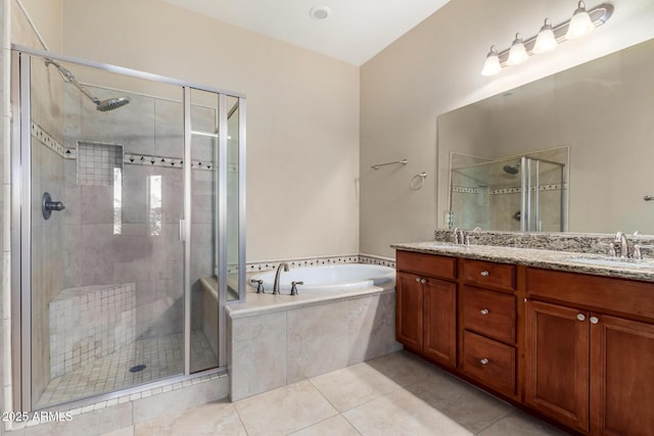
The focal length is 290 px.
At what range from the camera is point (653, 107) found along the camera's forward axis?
1443 mm

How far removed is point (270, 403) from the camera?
166 centimetres

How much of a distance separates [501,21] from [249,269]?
2.85m

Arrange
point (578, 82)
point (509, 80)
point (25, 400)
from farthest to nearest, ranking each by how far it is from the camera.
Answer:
point (509, 80) → point (578, 82) → point (25, 400)

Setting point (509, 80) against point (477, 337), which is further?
point (509, 80)

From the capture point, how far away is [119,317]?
2006 millimetres

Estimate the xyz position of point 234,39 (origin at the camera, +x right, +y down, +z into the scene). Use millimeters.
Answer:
(-864, -1670, 2674)

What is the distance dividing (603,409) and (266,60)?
3.35m

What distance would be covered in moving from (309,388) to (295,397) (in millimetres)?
121

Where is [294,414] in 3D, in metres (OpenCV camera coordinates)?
(-0.18, 1.08, 1.57)

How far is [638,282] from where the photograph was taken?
43.3 inches

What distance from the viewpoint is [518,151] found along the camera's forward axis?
2.01m

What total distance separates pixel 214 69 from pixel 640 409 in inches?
134

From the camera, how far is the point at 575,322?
1270 mm

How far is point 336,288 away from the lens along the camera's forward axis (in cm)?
214

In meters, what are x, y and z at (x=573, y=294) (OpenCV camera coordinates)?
(1.10, 0.34, 1.27)

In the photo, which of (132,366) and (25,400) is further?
(132,366)

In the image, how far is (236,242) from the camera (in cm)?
195

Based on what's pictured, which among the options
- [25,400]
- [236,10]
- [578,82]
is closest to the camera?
[25,400]

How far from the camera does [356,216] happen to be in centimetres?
341

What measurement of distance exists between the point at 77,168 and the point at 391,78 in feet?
9.28

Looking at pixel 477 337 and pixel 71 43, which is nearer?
pixel 477 337

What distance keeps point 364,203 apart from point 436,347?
1.79 m
